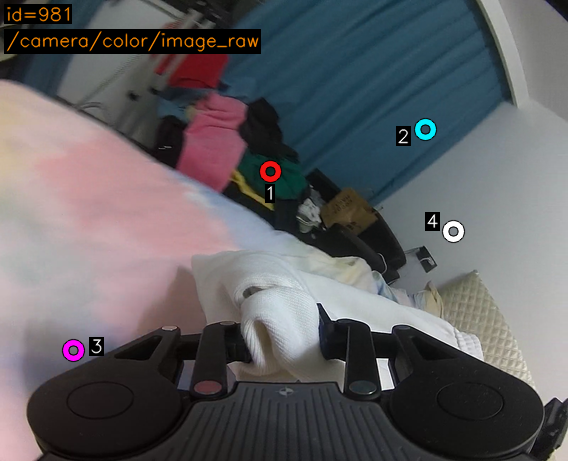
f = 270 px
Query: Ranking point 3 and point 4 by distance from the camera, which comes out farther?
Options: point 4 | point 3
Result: point 4
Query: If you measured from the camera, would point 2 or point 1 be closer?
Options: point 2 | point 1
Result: point 1
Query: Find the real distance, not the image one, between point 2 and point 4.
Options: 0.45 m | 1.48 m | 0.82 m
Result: 0.82 m
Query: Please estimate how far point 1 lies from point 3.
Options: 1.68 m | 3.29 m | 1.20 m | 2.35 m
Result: 1.20 m
